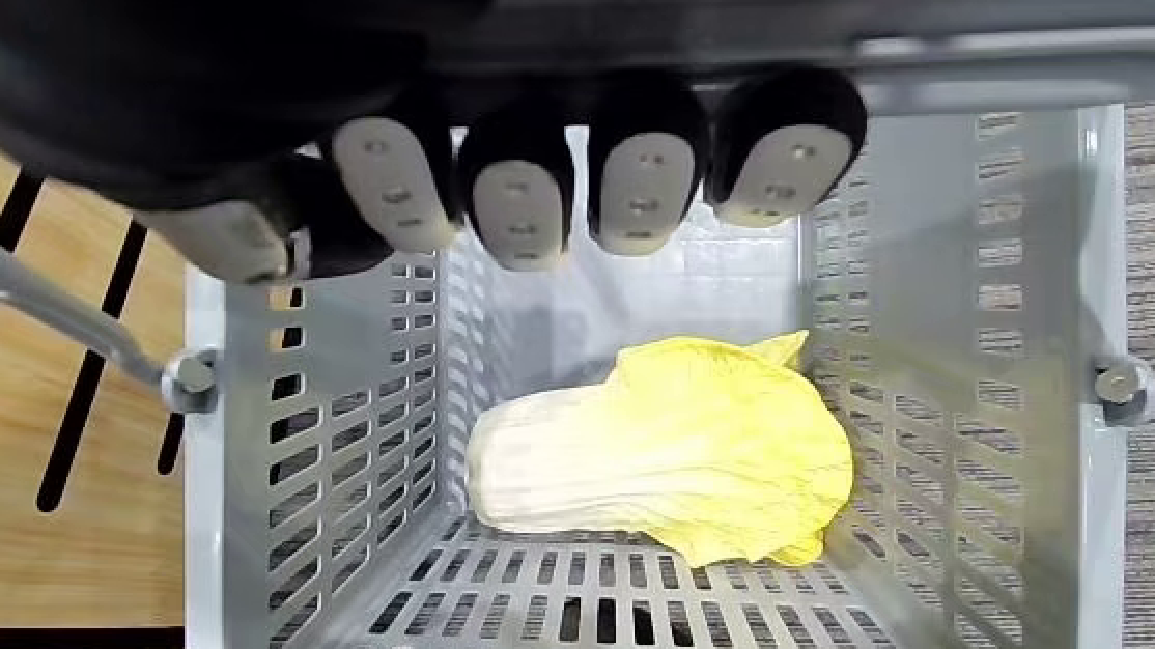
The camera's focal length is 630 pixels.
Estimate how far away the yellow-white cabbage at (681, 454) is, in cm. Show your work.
Real size ≈ 20.2 cm
Endpoints: (468, 465), (851, 446)
Apparent size = √((851 - 468)² + (465 - 446)²) = 383 px
Distance = focal length · real size / apparent size = 630 · 20.2 / 383 = 33.2 cm
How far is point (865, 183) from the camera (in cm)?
31.8
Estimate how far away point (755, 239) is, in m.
0.401
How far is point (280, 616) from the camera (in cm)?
22.5
